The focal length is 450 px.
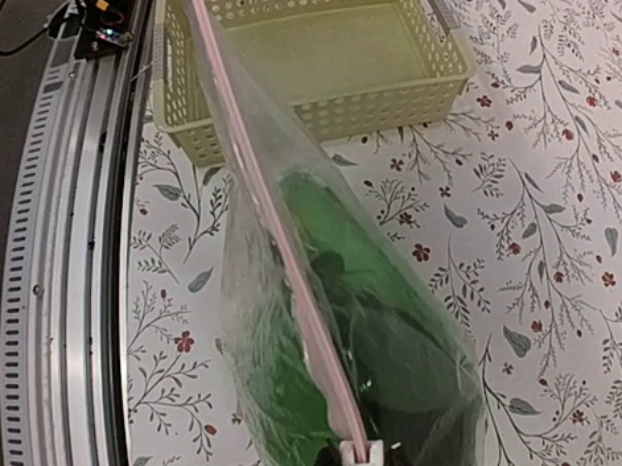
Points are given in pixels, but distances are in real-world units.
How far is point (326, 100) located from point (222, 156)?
0.395 ft

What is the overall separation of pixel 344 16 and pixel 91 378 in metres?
0.486

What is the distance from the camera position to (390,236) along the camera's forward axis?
40.6 cm

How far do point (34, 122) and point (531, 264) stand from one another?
0.583 meters

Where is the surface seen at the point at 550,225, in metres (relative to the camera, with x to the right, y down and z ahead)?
(0.238, -0.008, 0.405)

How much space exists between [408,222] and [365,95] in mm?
123

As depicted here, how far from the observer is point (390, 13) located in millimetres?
509

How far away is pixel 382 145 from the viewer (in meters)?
0.443

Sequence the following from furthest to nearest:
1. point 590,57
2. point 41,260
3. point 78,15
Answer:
point 78,15 → point 590,57 → point 41,260

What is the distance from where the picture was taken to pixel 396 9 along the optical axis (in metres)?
0.509

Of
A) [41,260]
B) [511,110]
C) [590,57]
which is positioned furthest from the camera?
[590,57]

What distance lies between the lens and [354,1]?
1.664ft

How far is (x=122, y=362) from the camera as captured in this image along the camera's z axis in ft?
1.233

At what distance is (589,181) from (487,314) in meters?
0.199

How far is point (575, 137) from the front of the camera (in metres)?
0.442

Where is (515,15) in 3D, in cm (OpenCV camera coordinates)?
(27.0, -29.7, 51.4)

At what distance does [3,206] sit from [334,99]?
389mm

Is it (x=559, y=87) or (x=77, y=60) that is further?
(x=77, y=60)

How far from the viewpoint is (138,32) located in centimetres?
52.1

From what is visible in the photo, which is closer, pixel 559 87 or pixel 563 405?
pixel 563 405

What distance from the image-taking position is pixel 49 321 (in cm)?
38.8

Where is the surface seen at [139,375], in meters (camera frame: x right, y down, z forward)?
(-0.155, 0.126, 0.371)

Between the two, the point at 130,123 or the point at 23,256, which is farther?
the point at 130,123
